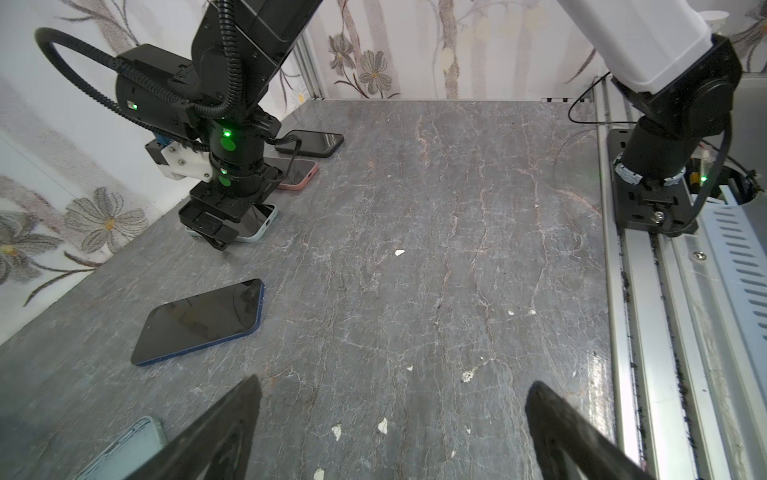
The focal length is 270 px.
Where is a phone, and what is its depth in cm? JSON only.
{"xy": [214, 317], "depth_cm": 32.4}
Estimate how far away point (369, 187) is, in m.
0.453
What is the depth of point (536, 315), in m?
0.267
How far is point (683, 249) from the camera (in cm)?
28.5
